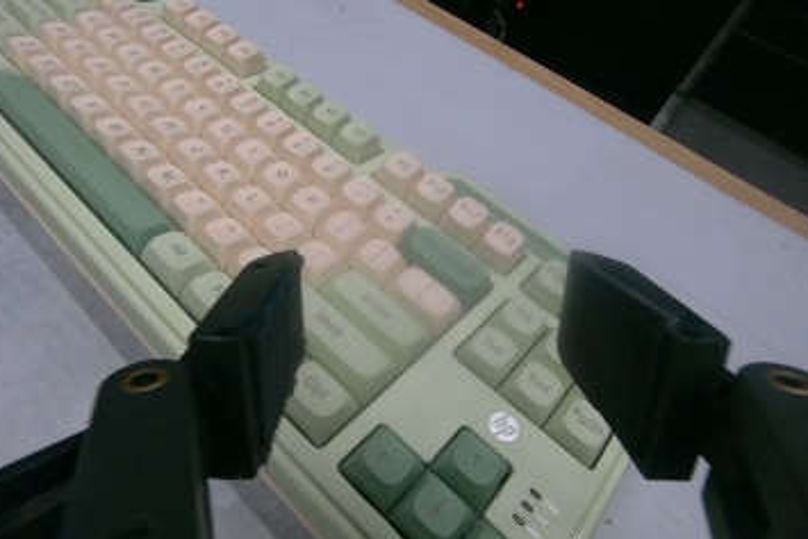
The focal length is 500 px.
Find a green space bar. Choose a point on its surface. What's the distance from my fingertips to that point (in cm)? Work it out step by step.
Where the fingertips would meet: at (431, 301), depth ≈ 11.2 cm
Green space bar: at (83, 164), depth ≈ 18.8 cm
Ahead = object depth − fingertip depth = 18.8 − 11.2 = 7.6 cm
Right of the fingertips ≈ -12.7 cm
Down from the fingertips ≈ -4.8 cm
Straight-line distance = √(ahead² + right² + down²) = √(7.6² + (-12.7)² + (-4.8)²) = 15.6 cm
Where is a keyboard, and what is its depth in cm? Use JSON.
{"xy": [183, 160], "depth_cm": 20.5}
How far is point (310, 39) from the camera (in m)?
0.38
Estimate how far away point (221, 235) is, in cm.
17.9
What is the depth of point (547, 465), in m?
0.15
